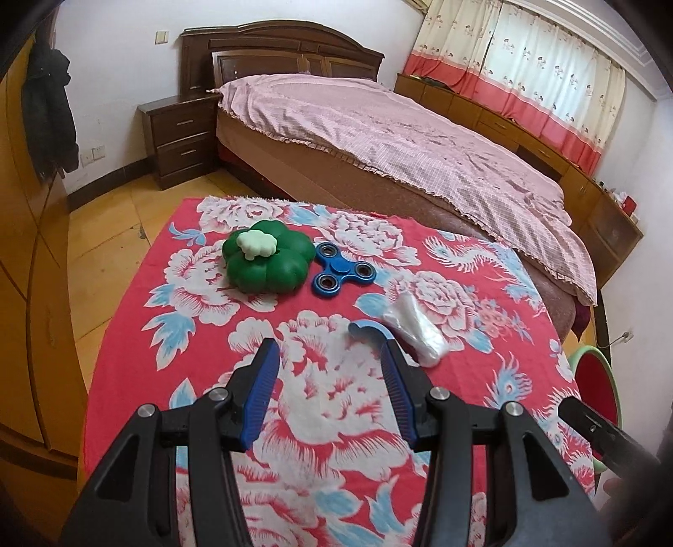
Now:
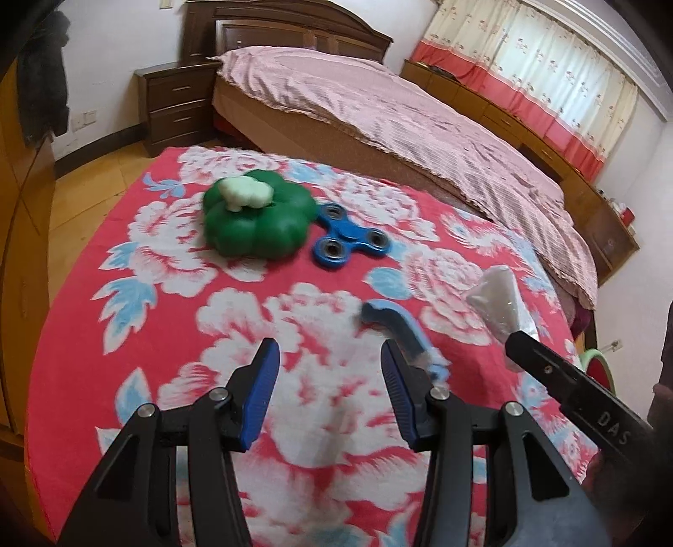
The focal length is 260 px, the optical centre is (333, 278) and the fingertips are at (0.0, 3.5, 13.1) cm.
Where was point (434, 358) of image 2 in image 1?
[411, 363]
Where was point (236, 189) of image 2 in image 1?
[249, 244]
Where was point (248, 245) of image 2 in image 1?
[262, 284]
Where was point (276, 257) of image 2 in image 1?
[284, 291]
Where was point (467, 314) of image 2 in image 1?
[444, 325]
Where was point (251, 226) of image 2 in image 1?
[263, 269]
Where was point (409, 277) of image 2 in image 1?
[391, 299]
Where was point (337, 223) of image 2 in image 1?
[330, 259]
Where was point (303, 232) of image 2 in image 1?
[303, 271]
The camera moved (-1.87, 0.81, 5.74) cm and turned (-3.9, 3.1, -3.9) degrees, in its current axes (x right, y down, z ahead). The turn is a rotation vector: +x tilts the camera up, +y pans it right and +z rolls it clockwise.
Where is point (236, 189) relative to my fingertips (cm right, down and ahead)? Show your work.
Match in image 1: (249, 244)
Lens distortion: too large to triangulate
Depth by eye: about 15.6 cm
Right of the camera: about -6.5 cm
Down from the camera: about -5.9 cm
From the fingertips = (right, down, depth) - fingertips = (-6.5, -5.9, 15.6) - (0.0, 3.5, 13.1) = (-6.5, -9.4, 2.5) cm
If I closed now, would that point be between the fingertips? no
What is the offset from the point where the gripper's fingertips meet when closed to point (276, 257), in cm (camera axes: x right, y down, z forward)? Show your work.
Match in image 1: (284, 291)
Lens distortion: too large to triangulate
Depth by eye: about 17.9 cm
Right of the camera = (x - centre x) * depth / focal length = (276 - 333) * 17.9 / 260 = -3.9 cm
Down from the camera = (y - centre y) * depth / focal length = (257 - 278) * 17.9 / 260 = -1.4 cm
From the fingertips = (right, down, depth) - fingertips = (-3.9, -1.4, 17.9) - (0.0, 3.5, 13.1) = (-3.9, -4.9, 4.8) cm
If I closed now, would that point be between the fingertips? no
